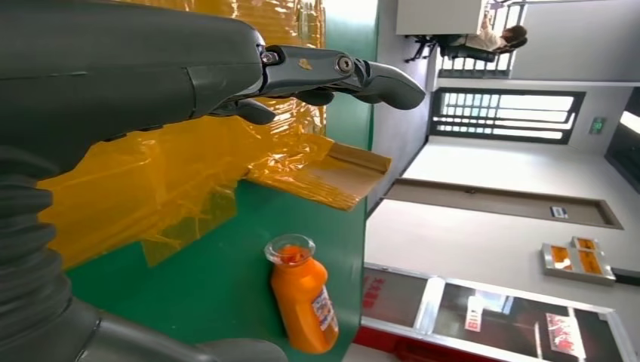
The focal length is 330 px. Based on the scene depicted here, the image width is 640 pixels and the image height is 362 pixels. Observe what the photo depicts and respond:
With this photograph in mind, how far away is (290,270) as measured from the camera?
552 mm

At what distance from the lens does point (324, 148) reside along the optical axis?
54.9cm

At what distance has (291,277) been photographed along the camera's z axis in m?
0.555
